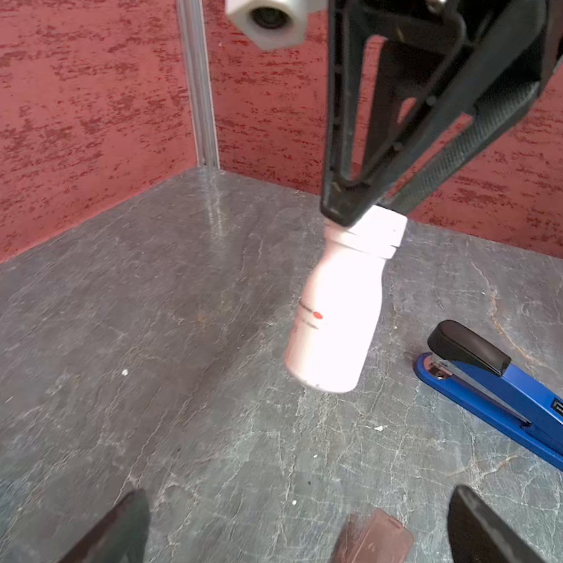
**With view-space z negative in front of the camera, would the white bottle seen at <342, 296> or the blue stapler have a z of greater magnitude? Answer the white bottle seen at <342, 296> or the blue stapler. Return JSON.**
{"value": "the blue stapler"}

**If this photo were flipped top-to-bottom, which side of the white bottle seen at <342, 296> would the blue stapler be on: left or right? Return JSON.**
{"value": "right"}

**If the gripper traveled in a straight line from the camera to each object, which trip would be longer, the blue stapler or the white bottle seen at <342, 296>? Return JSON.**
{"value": "the blue stapler"}

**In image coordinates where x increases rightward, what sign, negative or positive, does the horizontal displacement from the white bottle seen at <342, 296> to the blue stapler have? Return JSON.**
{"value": "positive"}

